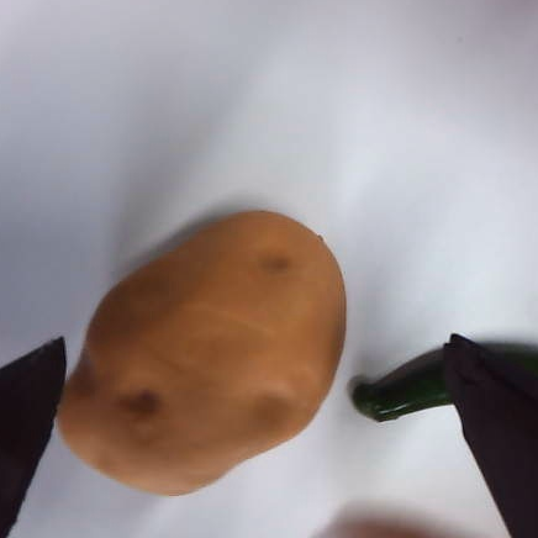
How far in front of the tool tip does the potato sit along the gripper's pointing direction, ignoring sideways offset in centimetres? A rough figure will do.
1 centimeter
For alignment with the potato, is a left correction of the hand required?
A: Yes B: No
A: Yes
